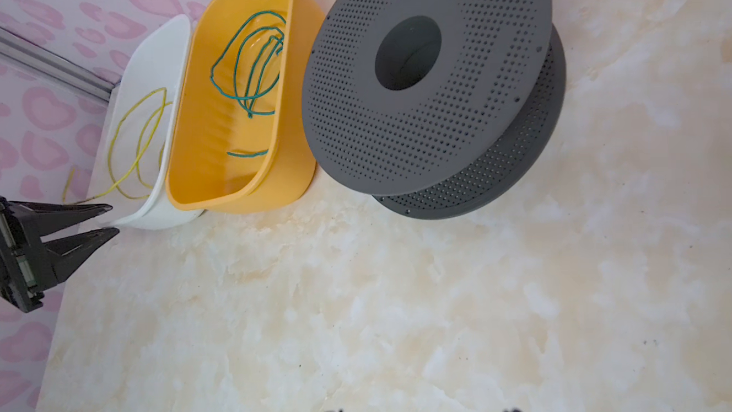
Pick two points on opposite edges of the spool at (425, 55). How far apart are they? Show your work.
True size ≈ 20.3 cm
Endpoints: (333, 7), (555, 122)
Size in the image = √((555 − 333)² + (122 − 7)²) = 250 px
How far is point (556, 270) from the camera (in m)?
0.247
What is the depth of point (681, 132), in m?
0.231
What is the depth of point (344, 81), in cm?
28.8
